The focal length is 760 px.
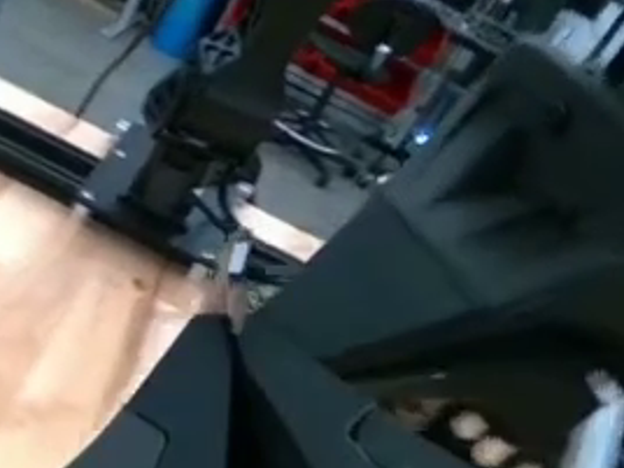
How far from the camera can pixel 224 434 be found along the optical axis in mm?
70

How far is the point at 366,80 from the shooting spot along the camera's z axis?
3788mm

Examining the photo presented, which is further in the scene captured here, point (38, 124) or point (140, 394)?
point (38, 124)

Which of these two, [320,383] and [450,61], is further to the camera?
[450,61]

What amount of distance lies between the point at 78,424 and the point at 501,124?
32.6 cm

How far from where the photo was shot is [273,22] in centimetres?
50.4

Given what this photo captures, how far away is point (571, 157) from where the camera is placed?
0.482ft

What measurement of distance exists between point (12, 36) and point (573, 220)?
10.484ft

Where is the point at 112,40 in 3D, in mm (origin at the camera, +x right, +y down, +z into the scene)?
(-976, -950, 3573)

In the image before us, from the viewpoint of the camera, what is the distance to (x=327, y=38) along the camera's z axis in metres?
3.732

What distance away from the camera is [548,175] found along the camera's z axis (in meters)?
0.150

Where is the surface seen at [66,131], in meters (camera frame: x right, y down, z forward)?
(-0.236, -0.099, 0.696)

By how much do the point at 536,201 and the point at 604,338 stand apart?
0.091 feet

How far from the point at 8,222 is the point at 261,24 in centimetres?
23.2

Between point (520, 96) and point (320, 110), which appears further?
point (320, 110)

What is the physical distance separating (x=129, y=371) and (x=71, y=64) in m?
2.822

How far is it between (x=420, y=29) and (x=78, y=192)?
11.108 feet

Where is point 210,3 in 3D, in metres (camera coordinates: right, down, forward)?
(-0.546, -1.228, 3.967)

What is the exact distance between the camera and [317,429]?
0.072 meters

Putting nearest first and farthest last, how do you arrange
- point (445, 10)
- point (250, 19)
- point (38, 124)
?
point (250, 19), point (38, 124), point (445, 10)

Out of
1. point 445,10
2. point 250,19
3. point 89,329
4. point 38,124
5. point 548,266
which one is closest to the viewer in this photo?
point 548,266

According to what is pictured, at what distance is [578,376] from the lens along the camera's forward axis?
0.160m

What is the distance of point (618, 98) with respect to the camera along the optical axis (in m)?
0.142
